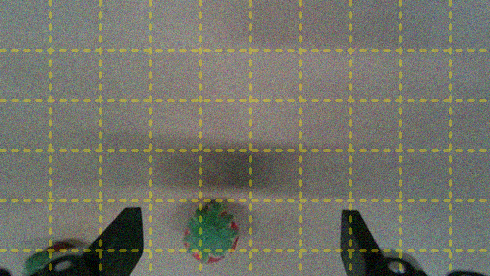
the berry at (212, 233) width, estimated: 3 cm.
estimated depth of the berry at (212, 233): 19 cm.
